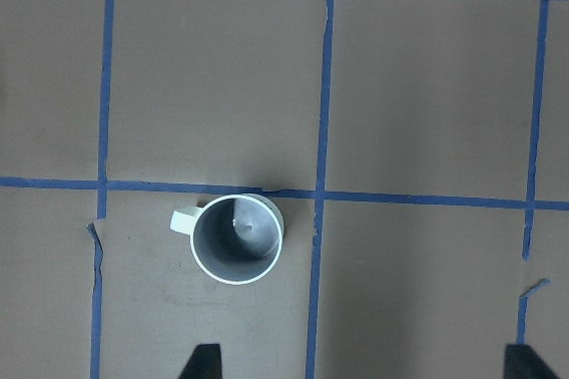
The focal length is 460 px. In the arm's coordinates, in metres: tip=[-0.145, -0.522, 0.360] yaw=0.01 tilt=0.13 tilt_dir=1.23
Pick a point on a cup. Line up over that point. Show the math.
Cup: pixel (234, 233)
Where the gripper would land: (322, 244)
Error right in the image ≈ -0.099 m
Error up in the image ≈ 0.016 m
Image right, in the arm's axes = (cos(yaw), sin(yaw)) = (cos(0.01), sin(0.01)) = (1.000, 0.010)
Image up, in the arm's axes = (-sin(yaw), cos(yaw)) = (-0.010, 1.000)
Move = error right * image right + error up * image up = -0.099 * (1.000, 0.010) + 0.016 * (-0.010, 1.000) = (-0.099, 0.015) m
New position = tip + move = (-0.145, -0.522) + (-0.099, 0.015) = (-0.244, -0.507) m
Length of the move = sqrt((-0.099)^2 + 0.015^2) = 0.100 m
Lined up before moving (within 0.02 m)? 0.100 >= 0.02, so no
